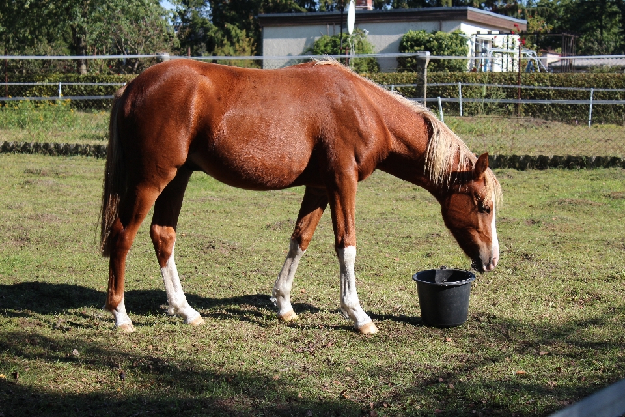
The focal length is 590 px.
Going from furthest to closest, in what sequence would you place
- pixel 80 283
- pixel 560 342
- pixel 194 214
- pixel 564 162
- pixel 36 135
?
pixel 36 135 > pixel 564 162 > pixel 194 214 > pixel 80 283 > pixel 560 342

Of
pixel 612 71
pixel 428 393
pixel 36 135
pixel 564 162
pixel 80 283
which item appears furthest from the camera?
pixel 612 71

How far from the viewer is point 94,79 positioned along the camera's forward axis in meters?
21.0

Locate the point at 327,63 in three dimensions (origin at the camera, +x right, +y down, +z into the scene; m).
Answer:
(0.11, -1.10, 4.45)

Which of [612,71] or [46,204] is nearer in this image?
[46,204]

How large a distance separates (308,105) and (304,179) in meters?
0.54

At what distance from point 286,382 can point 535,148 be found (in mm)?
10054

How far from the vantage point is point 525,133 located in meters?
13.5

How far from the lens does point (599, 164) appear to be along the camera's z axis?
422 inches

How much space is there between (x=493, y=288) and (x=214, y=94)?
2983 millimetres

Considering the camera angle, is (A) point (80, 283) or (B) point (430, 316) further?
(A) point (80, 283)

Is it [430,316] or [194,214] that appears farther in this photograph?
[194,214]

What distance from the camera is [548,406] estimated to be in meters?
3.14

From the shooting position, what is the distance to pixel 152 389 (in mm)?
3283

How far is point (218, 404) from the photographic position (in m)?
3.11

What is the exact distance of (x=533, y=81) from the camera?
60.6 ft

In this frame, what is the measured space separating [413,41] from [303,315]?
2087 centimetres

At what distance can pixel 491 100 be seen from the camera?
1112 centimetres

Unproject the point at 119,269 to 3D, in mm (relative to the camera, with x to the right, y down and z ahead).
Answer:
(-1347, 425, 4109)

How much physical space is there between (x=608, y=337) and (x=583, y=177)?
670cm

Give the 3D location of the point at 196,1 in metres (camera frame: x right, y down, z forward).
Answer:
(-8.24, -14.66, 41.78)

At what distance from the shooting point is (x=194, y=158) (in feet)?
13.6

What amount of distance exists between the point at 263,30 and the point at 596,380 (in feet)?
81.7
